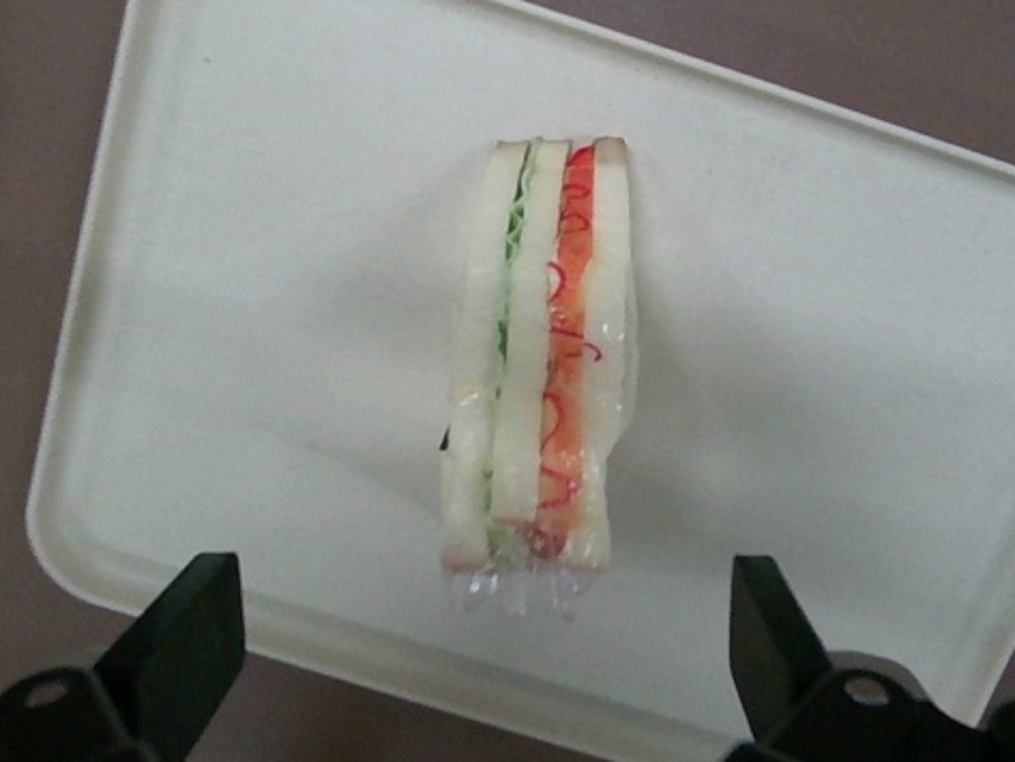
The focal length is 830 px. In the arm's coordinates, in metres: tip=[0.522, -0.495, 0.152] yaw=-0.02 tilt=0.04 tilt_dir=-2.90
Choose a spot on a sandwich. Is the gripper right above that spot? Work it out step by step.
Sandwich: at (546, 357)
Going straight down, the gripper lands at: (515, 460)
Gap right in the image: about 0.008 m
Gap up in the image: about 0.023 m
Image right, in the arm's axes = (cos(yaw), sin(yaw)) = (cos(-0.02), sin(-0.02)) = (1.000, -0.020)
Image up, in the arm's axes = (-sin(yaw), cos(yaw)) = (0.020, 1.000)
Move = gap right * image right + gap up * image up = 0.008 * (1.000, -0.020) + 0.023 * (0.020, 1.000) = (0.008, 0.023) m
Target = tip + move = (0.522, -0.495) + (0.008, 0.023) = (0.530, -0.472) m
Length of the move = sqrt(0.008^2 + 0.023^2) = 0.024 m
Lined up (within 0.02 m)? 0.024 >= 0.02, so no
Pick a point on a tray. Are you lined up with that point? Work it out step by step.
Tray: at (872, 333)
Going straight down, the gripper lands at: (515, 460)
Gap right in the image: about 0.123 m
Gap up in the image: about 0.013 m
Image right, in the arm's axes = (cos(yaw), sin(yaw)) = (cos(-0.02), sin(-0.02)) = (1.000, -0.020)
Image up, in the arm's axes = (-sin(yaw), cos(yaw)) = (0.020, 1.000)
Move = gap right * image right + gap up * image up = 0.123 * (1.000, -0.020) + 0.013 * (0.020, 1.000) = (0.123, 0.011) m
Target = tip + move = (0.522, -0.495) + (0.123, 0.011) = (0.645, -0.484) m
Length of the move = sqrt(0.123^2 + 0.011^2) = 0.123 m
Lined up (within 0.02 m)? 0.123 >= 0.02, so no
